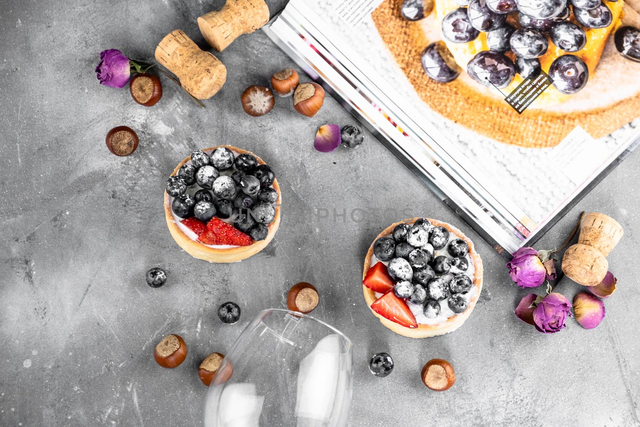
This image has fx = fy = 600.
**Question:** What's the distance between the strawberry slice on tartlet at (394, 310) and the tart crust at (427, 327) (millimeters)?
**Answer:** Somewhere around 26 millimeters.

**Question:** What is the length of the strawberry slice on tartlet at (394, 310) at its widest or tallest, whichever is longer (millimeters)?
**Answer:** It measures roughly 29 millimeters.

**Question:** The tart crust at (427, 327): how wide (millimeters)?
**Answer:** Around 74 millimeters across.

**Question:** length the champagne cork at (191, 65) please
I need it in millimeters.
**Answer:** 48 millimeters end to end.

